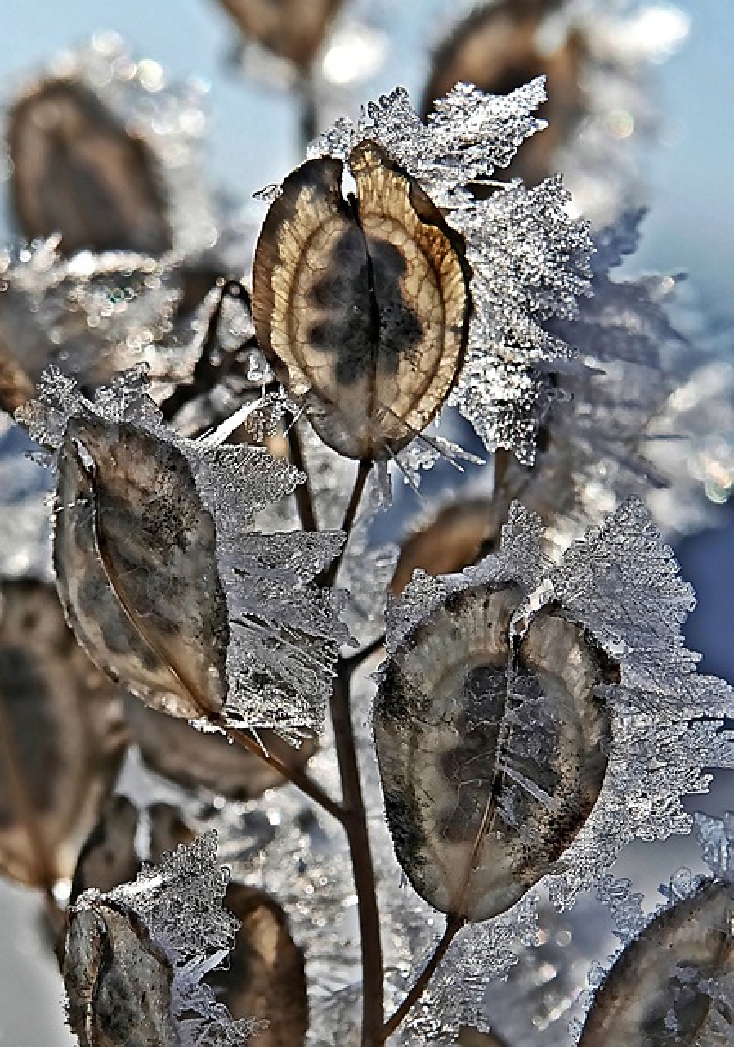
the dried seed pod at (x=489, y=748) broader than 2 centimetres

no

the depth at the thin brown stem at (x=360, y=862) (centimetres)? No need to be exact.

9 centimetres

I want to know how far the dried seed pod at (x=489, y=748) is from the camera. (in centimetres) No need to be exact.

7 centimetres

